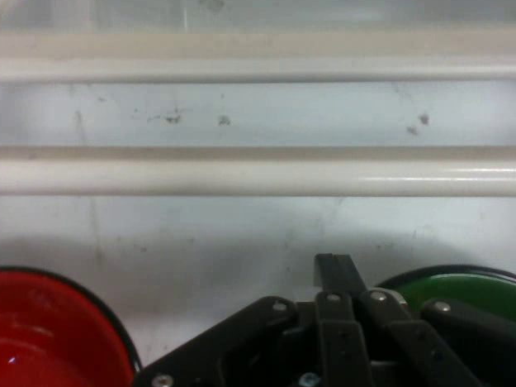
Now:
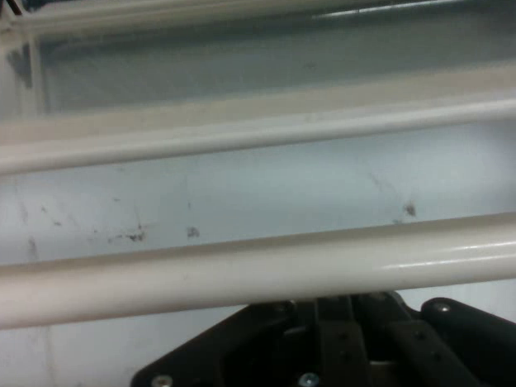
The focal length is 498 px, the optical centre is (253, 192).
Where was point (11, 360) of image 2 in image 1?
[60, 213]
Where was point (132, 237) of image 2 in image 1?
[169, 119]
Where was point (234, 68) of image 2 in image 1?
out of view
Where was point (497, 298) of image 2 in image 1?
[489, 202]
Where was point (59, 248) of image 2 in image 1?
[103, 122]
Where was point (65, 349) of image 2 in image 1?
[108, 208]
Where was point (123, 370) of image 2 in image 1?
[158, 230]
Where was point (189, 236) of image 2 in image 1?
[220, 123]
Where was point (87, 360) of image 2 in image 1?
[127, 219]
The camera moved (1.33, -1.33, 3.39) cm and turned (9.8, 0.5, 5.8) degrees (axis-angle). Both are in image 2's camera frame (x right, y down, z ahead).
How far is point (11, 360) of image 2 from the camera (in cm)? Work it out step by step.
In image 1: (60, 213)
Lens distortion: small
With the camera's turn undone = (60, 213) rotated by (-9.8, -0.5, -5.8) degrees = (58, 320)
Disparity in x = 58 − 11 = 47 px
Pixels from centre = 58 − 253 = -195 px
Depth = (focal length × move right − pixels from centre × move ahead) / disparity = (498 × 1.33 − (-195) × 3.39) / 47 = (662.34 − (-661.05)) / 47 = 1323.39 / 47 = 28.2 cm
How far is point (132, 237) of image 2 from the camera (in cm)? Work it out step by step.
In image 1: (169, 119)
Lens distortion: small
With the camera's turn undone = (169, 119) rotated by (-9.8, -0.5, -5.8) degrees = (163, 214)
Disparity in x = 163 − 132 = 31 px
Pixels from centre = 163 − 253 = -90 px
Depth = (focal length × move right − pixels from centre × move ahead) / disparity = (498 × 1.33 − (-90) × 3.39) / 31 = (662.34 − (-305.1)) / 31 = 967.44 / 31 = 31.2 cm
